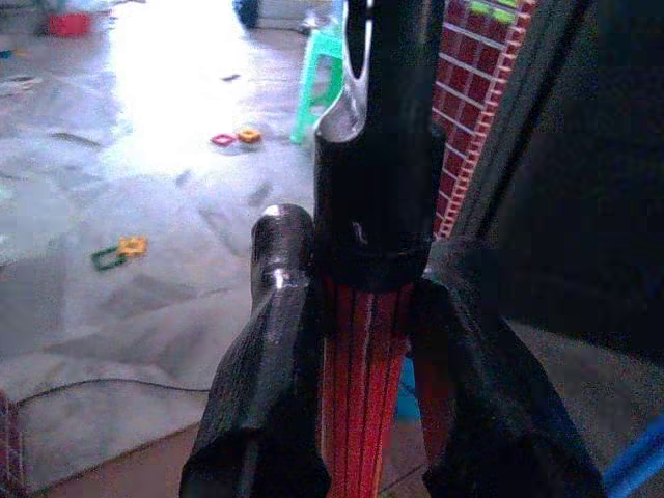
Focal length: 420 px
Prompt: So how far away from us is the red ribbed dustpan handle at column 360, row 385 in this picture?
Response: About 10.1 cm.

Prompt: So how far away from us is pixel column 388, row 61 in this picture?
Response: About 6.1 cm.

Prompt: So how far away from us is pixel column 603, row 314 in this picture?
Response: About 96.7 cm.

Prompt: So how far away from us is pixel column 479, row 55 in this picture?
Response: About 71.0 cm.

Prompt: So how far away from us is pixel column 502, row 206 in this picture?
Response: About 89.7 cm.

